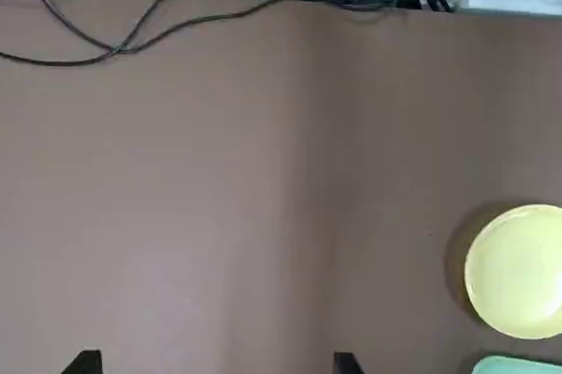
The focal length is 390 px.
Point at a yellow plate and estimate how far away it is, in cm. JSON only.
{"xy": [514, 260], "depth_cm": 54.2}
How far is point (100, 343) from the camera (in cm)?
57.2
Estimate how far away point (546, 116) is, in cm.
52.9
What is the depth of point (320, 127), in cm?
53.8
